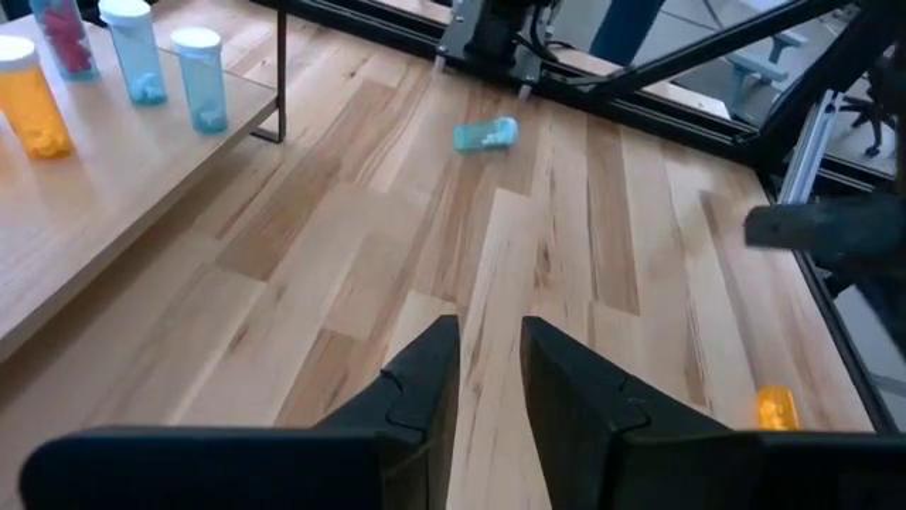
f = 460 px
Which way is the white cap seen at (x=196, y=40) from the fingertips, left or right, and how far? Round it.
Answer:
It's 17 centimeters to the left.
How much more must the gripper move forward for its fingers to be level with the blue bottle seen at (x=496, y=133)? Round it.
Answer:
Something like 37 centimeters.
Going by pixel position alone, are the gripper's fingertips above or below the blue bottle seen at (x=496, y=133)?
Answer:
In the picture, the gripper's fingertips are below the blue bottle seen at (x=496, y=133).
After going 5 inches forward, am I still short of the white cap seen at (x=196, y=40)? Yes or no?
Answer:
Yes
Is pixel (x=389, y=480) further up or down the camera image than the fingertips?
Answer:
In the camera image, pixel (x=389, y=480) appears further down.
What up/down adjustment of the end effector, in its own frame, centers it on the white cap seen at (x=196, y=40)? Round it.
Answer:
Go 9 centimeters up.
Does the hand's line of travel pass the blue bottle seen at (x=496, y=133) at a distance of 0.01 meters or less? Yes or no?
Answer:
No
